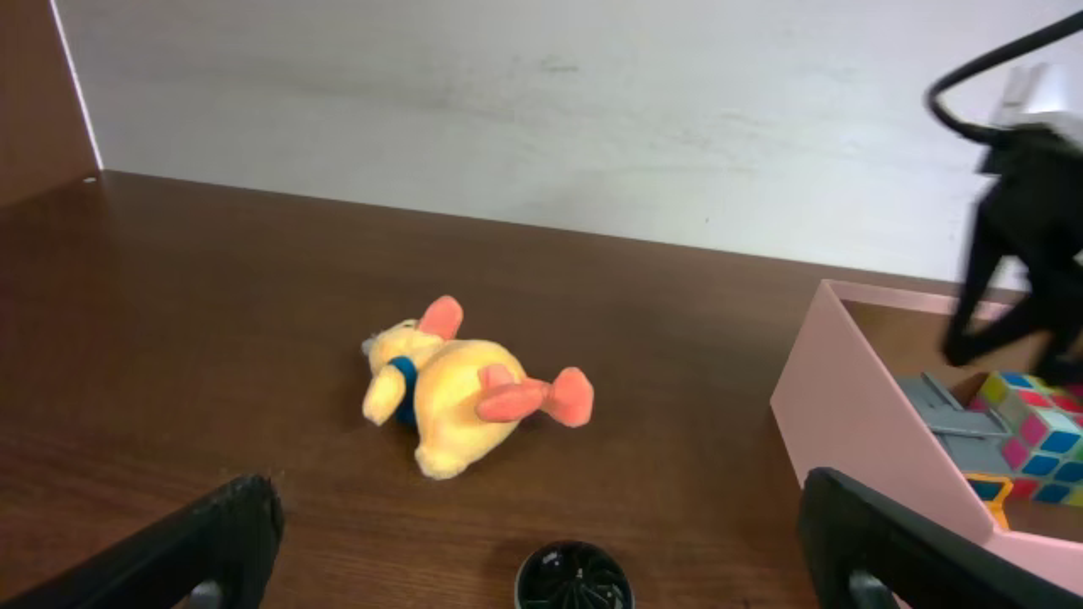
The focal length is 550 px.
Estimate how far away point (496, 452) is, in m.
0.330
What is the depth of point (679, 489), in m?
0.318
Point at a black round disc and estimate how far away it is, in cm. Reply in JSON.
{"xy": [569, 574], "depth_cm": 24.4}
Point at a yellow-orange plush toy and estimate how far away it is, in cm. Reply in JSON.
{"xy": [452, 386], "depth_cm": 29.8}
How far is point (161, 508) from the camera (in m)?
0.273
